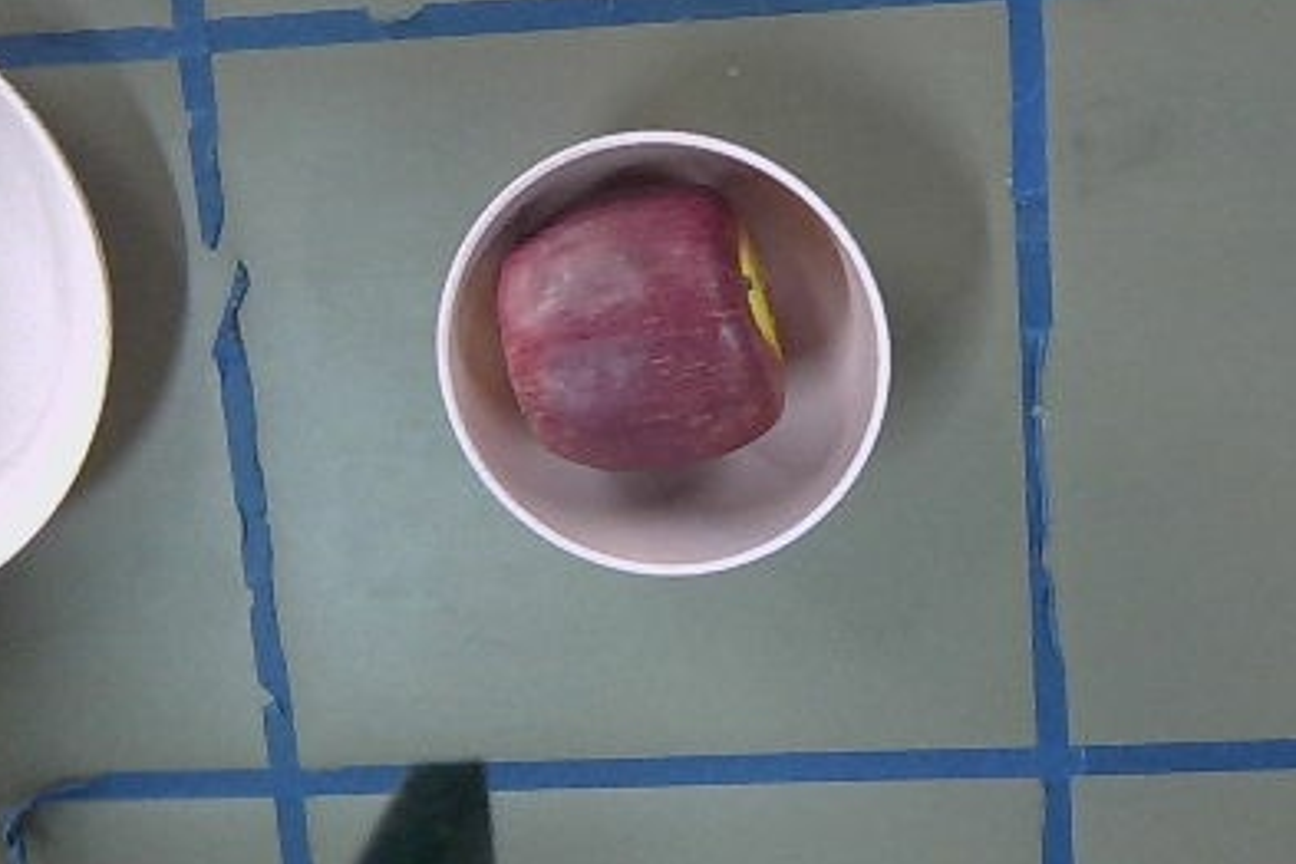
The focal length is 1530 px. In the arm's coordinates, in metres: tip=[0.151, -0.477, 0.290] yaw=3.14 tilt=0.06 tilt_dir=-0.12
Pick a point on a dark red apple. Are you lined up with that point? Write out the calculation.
Dark red apple: at (634, 301)
Where the gripper would land: (943, 337)
Gap right in the picture ~ -0.078 m
Gap up in the picture ~ 0.022 m
Picture right, in the arm's axes = (cos(yaw), sin(yaw)) = (cos(3.14), sin(3.14)) = (-1.000, 0.002)
Picture up, in the arm's axes = (-sin(yaw), cos(yaw)) = (-0.002, -1.000)
Move = gap right * picture right + gap up * picture up = -0.078 * (-1.000, 0.002) + 0.022 * (-0.002, -1.000) = (0.078, -0.022) m
New position = tip + move = (0.151, -0.477) + (0.078, -0.022) = (0.229, -0.499) m
Distance to move = sqrt(0.078**2 + (-0.022)**2) = 0.081 m
Lined up (within 0.02 m)? 0.081 >= 0.02, so no
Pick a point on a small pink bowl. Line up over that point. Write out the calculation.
Small pink bowl: at (707, 516)
Where the gripper would land: (943, 337)
Gap right in the picture ~ -0.067 m
Gap up in the picture ~ -0.045 m
Picture right, in the arm's axes = (cos(yaw), sin(yaw)) = (cos(3.14), sin(3.14)) = (-1.000, 0.002)
Picture up, in the arm's axes = (-sin(yaw), cos(yaw)) = (-0.002, -1.000)
Move = gap right * picture right + gap up * picture up = -0.067 * (-1.000, 0.002) + (-0.045) * (-0.002, -1.000) = (0.067, 0.045) m
New position = tip + move = (0.151, -0.477) + (0.067, 0.045) = (0.218, -0.432) m
Distance to move = sqrt(0.067**2 + 0.045**2) = 0.081 m
Lined up to begin with (within 0.02 m)? 0.081 >= 0.02, so no
